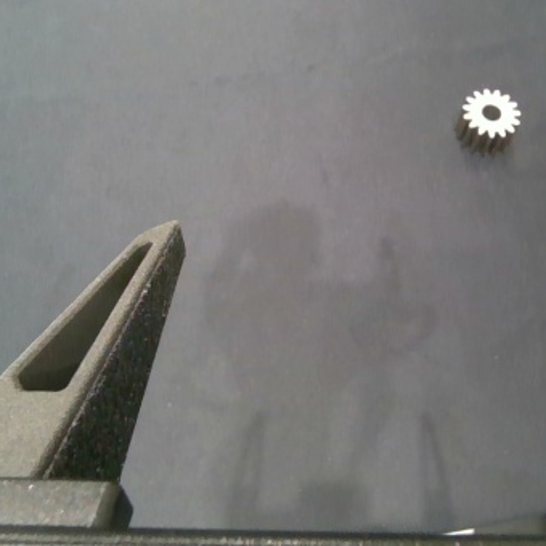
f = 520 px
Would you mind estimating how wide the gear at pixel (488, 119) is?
About 4 centimetres, judging by the image.

